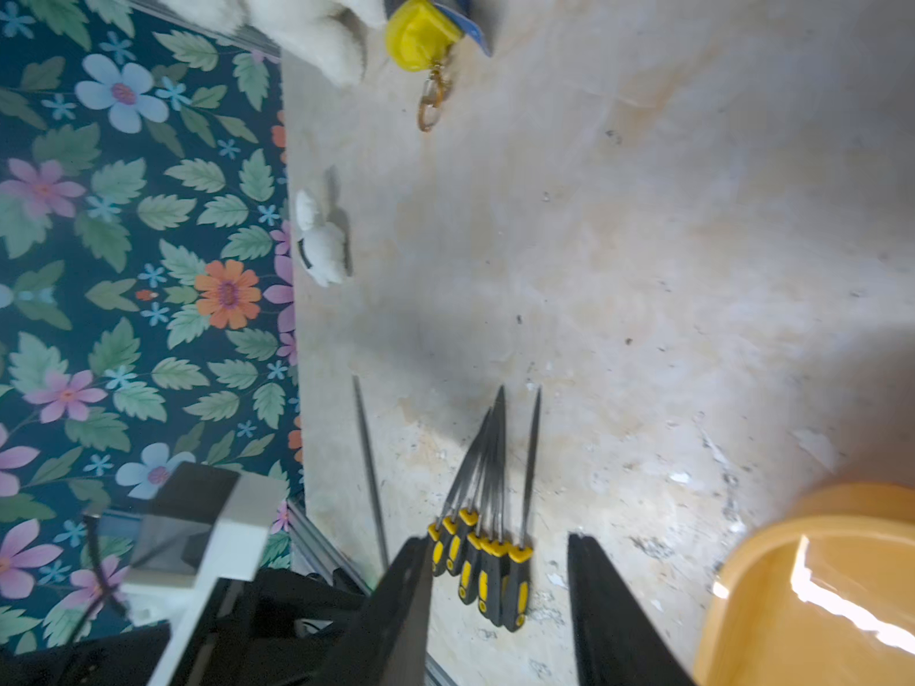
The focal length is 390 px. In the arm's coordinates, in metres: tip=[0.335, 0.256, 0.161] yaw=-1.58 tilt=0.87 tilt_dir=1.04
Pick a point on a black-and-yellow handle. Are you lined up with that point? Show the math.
Black-and-yellow handle: at (515, 599)
Spot straight below the gripper: (704, 428)
Gap right in the image ≈ -0.117 m
Gap up in the image ≈ -0.142 m
Image right, in the arm's axes = (cos(yaw), sin(yaw)) = (cos(-1.58), sin(-1.58)) = (-0.009, -1.000)
Image up, in the arm's axes = (-sin(yaw), cos(yaw)) = (1.000, -0.009)
Move = gap right * image right + gap up * image up = -0.117 * (-0.009, -1.000) + (-0.142) * (1.000, -0.009) = (-0.141, 0.118) m
Target = tip + move = (0.335, 0.256) + (-0.141, 0.118) = (0.194, 0.374) m
Length of the move = sqrt((-0.141)^2 + 0.118^2) = 0.184 m
Lined up (within 0.02 m)? 0.184 >= 0.02, so no
